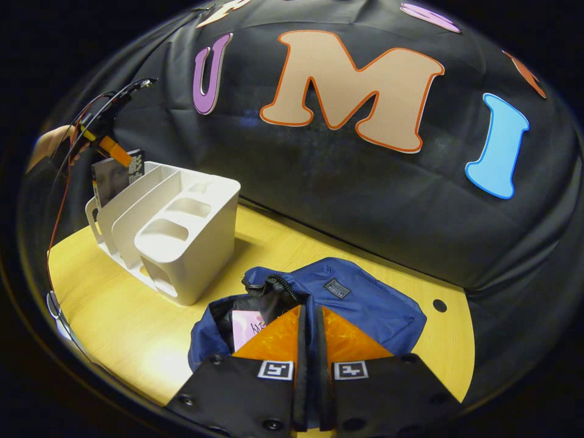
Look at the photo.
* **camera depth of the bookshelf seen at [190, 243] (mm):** 247
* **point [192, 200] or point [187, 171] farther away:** point [187, 171]
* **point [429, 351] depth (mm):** 238
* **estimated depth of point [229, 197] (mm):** 344
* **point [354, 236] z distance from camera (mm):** 496
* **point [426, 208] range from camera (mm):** 355
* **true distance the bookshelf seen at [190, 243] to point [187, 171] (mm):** 250
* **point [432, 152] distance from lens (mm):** 286
